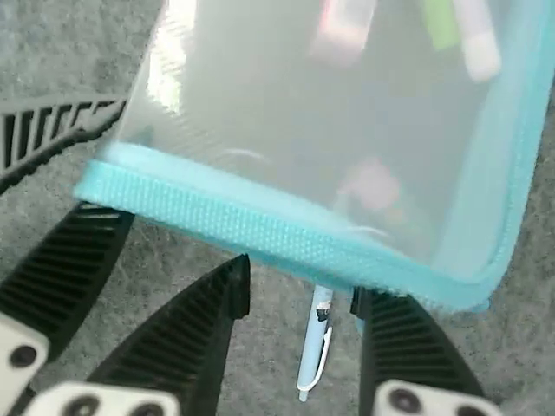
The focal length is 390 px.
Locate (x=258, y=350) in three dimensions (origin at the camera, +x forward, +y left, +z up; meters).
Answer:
(0.242, 0.017, -0.088)

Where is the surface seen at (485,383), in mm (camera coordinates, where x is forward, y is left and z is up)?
(251, -127, -112)

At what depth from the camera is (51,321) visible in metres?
0.100

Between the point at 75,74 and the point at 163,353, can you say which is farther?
the point at 75,74

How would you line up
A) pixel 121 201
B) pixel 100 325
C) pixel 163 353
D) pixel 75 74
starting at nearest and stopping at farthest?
pixel 163 353
pixel 121 201
pixel 75 74
pixel 100 325

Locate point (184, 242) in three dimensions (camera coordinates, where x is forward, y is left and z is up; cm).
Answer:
(21.7, 5.6, -1.9)

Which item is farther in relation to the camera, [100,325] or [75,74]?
[100,325]

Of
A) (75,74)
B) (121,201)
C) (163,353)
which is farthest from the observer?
(75,74)

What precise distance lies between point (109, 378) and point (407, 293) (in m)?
0.079

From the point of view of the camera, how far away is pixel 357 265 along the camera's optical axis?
11.3 cm

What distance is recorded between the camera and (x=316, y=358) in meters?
0.241

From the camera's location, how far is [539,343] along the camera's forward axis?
0.241 meters

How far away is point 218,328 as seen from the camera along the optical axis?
9.9 centimetres

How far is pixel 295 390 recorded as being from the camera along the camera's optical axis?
252 mm

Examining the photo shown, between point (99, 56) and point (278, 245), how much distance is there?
14.2 centimetres

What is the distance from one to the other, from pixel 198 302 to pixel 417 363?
0.056m

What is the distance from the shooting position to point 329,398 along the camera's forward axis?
0.254 metres

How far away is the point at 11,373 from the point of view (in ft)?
0.300

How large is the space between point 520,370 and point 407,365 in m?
0.215

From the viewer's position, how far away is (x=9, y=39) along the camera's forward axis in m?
0.185

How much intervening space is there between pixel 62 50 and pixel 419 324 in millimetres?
195

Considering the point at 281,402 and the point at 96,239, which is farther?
the point at 281,402

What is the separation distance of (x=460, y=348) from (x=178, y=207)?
0.210 metres
